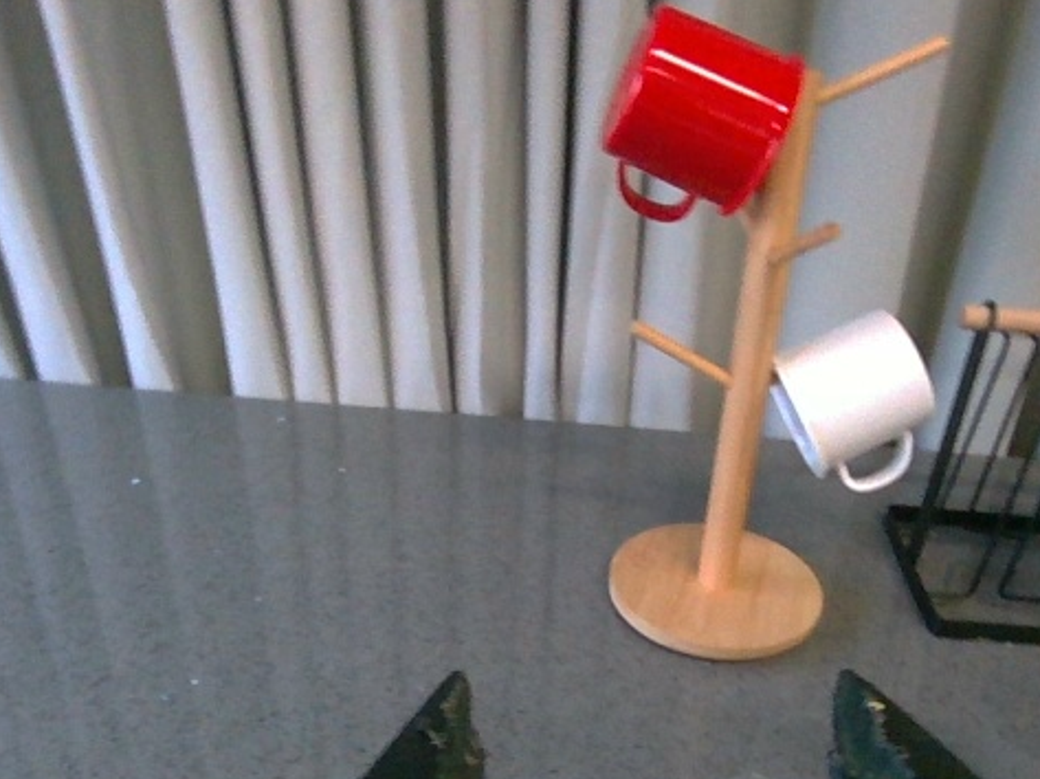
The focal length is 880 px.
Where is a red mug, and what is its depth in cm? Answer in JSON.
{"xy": [702, 106], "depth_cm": 36.8}
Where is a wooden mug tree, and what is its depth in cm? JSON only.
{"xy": [713, 590], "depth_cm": 52.1}
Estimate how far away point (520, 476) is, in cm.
66.9
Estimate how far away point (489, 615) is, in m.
0.52
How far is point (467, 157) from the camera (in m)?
0.63
